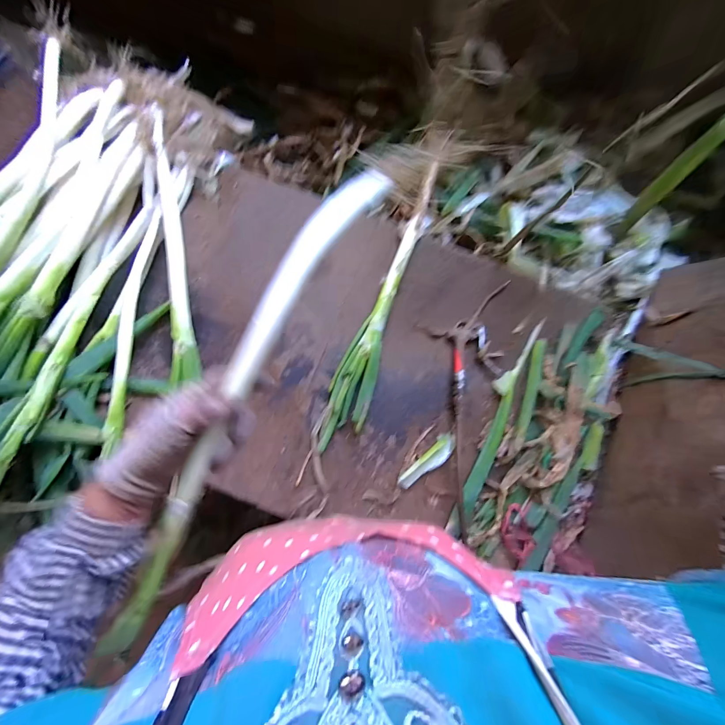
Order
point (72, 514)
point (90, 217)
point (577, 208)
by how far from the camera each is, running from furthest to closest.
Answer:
point (577, 208) > point (90, 217) > point (72, 514)

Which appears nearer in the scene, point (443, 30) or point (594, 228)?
point (594, 228)

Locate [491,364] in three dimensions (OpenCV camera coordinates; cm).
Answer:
(23.8, 0.4, 58.0)

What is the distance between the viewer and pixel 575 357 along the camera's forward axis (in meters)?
0.570

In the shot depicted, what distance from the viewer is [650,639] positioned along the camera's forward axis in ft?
0.586

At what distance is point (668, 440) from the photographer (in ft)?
1.429

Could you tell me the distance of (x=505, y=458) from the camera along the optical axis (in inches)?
21.68

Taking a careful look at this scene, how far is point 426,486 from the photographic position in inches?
21.53

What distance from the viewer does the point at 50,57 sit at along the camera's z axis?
479mm

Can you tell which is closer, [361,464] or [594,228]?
[361,464]

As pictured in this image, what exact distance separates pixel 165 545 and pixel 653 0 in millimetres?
1150

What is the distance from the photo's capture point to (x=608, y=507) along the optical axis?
49.0 centimetres

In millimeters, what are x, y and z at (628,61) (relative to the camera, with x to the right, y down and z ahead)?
(537, -609, 636)

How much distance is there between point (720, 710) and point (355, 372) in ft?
1.545

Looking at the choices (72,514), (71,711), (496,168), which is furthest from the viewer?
(496,168)

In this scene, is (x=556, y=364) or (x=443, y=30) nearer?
(x=556, y=364)

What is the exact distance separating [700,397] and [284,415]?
62.0 cm

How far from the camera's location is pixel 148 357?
1.882 ft

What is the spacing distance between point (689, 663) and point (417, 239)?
0.590 meters

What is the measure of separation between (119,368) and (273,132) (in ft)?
2.311

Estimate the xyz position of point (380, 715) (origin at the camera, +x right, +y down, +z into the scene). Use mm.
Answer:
(9, 178, 158)

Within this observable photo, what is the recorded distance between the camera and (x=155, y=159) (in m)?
0.542

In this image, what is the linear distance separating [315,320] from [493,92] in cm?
65.3
